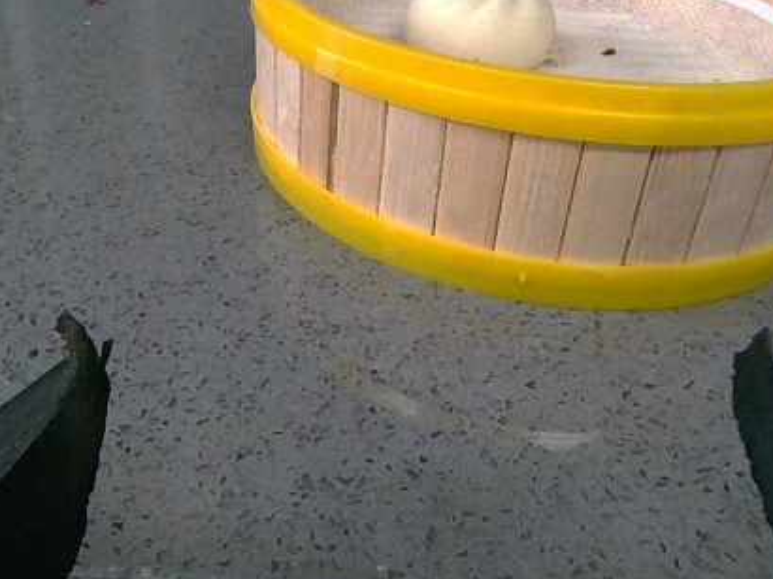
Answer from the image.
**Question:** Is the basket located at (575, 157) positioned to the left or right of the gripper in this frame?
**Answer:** My answer: right.

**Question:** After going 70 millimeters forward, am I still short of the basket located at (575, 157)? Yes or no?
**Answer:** yes

